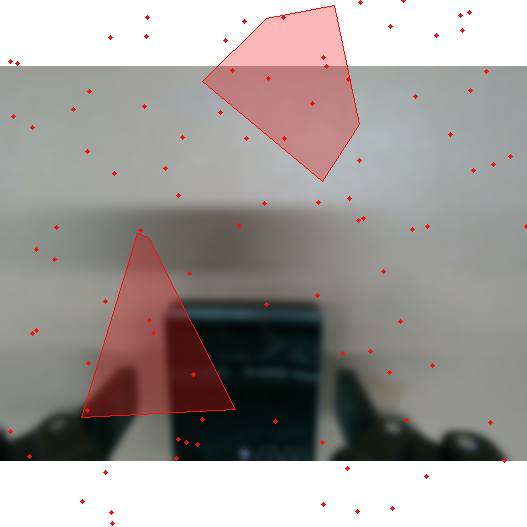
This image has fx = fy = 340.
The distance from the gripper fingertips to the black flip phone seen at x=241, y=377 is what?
Approximately 1.3 cm
